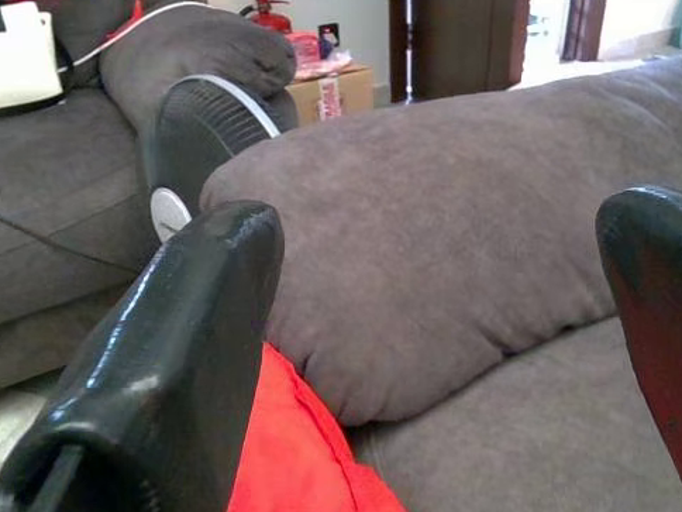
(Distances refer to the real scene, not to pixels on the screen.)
**What is the Euclidean distance between pixel (429, 371) and pixel (252, 373)? Use a full sentence.**
A straight line from pixel (429, 371) to pixel (252, 373) would be 0.335 m long.

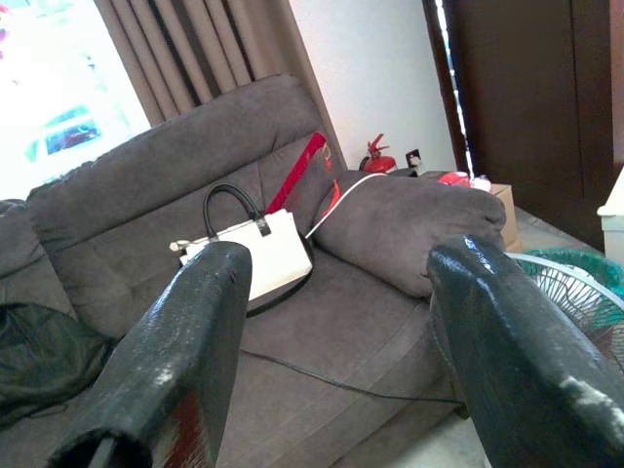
**What is the Euclidean distance between pixel (473, 200) and pixel (456, 192)? Use a full sentence.**
A straight line from pixel (473, 200) to pixel (456, 192) would be 0.046 m long.

